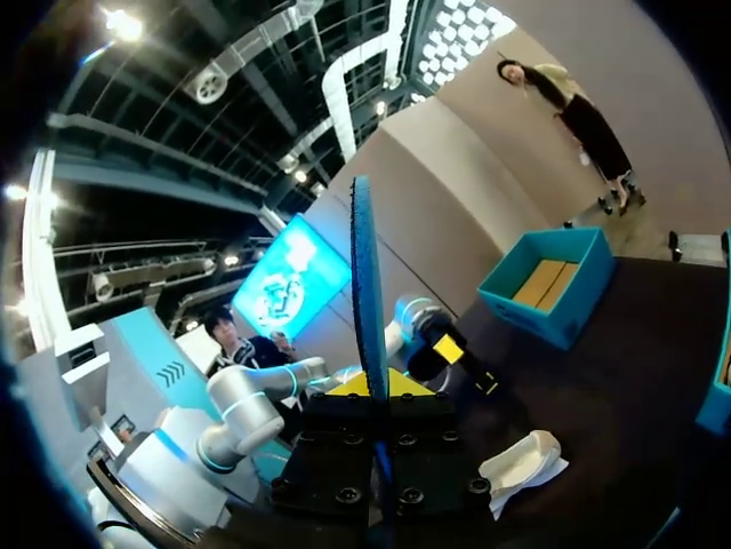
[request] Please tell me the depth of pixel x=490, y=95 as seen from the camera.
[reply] About 1.42 m.
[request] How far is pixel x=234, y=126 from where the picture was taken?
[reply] 3.55 m.
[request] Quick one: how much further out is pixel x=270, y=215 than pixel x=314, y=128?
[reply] 0.94 m more distance.
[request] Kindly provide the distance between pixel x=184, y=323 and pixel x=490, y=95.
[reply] About 8.09 m, straight-line.
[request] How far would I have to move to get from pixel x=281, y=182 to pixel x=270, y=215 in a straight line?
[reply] That's roughly 1.06 m.
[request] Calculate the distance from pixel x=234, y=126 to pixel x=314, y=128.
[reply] 2.16 m or so.
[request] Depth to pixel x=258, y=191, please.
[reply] The depth is 5.88 m.
